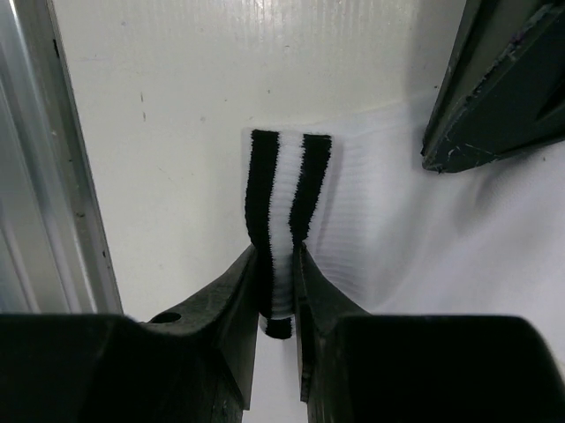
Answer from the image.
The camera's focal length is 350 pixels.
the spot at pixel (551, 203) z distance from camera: 137 mm
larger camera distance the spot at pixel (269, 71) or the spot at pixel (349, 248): The spot at pixel (349, 248)
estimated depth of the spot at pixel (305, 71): 135 mm
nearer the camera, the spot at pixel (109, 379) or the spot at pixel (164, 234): The spot at pixel (109, 379)
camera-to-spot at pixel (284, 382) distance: 197 mm
